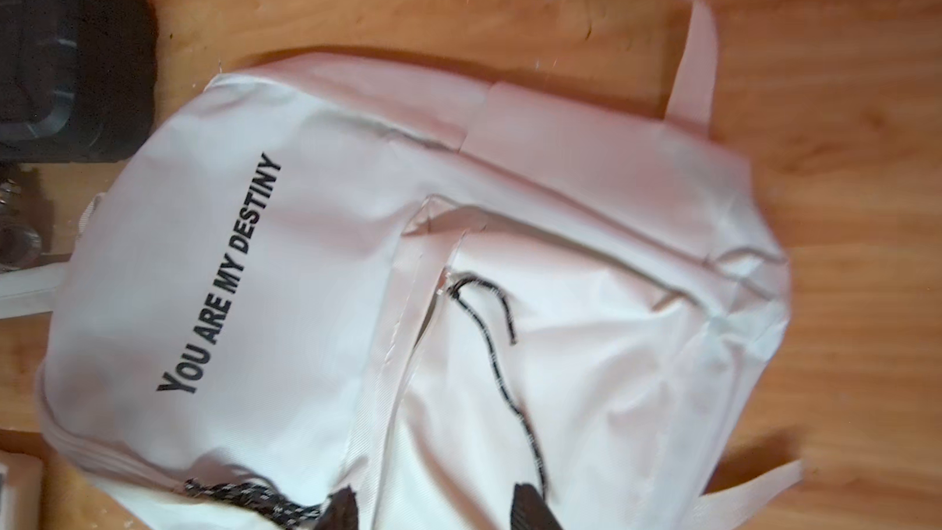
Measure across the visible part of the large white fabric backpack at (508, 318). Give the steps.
Physical span: about 40.7 cm
Edge pixels: (91, 478), (763, 221)
Span in the image = sqrt((763 - 91)^2 + (478 - 221)^2) = 719 px
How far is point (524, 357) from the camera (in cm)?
21.6
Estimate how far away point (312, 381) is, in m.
0.263
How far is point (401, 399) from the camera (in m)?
0.222
